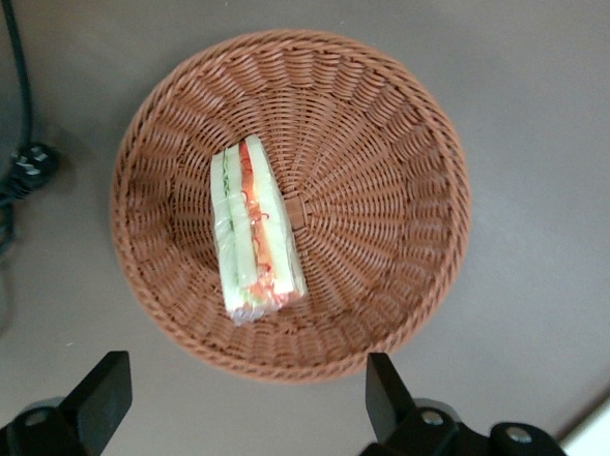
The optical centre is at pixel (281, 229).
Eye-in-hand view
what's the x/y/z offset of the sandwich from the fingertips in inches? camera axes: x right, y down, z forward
(-0.3, -2.1, 4.7)
